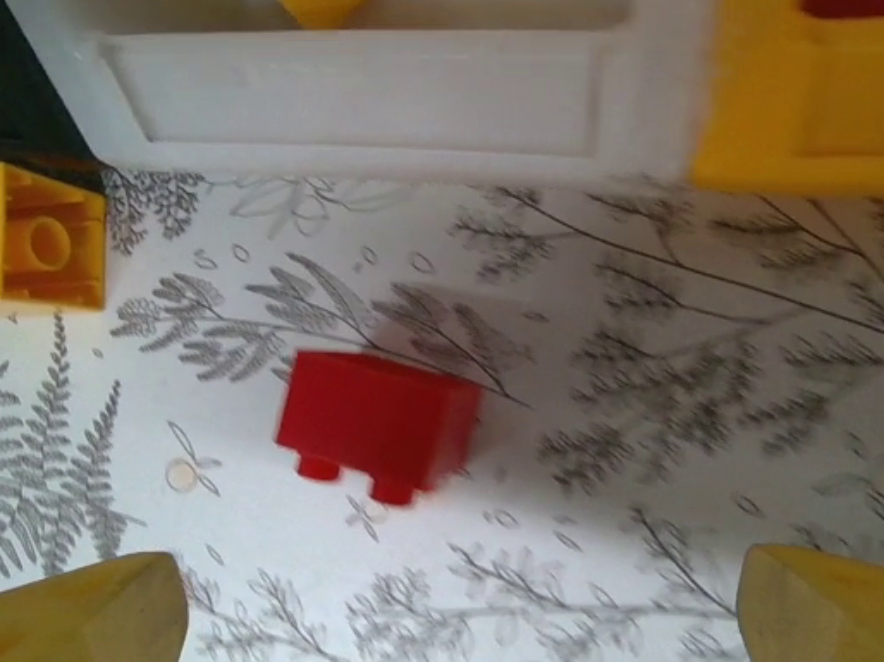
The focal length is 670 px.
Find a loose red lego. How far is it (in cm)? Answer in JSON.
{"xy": [375, 418], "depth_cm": 12.4}
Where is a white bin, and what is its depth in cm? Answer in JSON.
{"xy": [365, 85], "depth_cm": 11.9}
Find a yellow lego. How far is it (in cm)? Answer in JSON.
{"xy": [2, 238], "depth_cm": 14.9}
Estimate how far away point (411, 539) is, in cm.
15.3
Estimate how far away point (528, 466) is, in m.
0.148
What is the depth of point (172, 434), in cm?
17.0
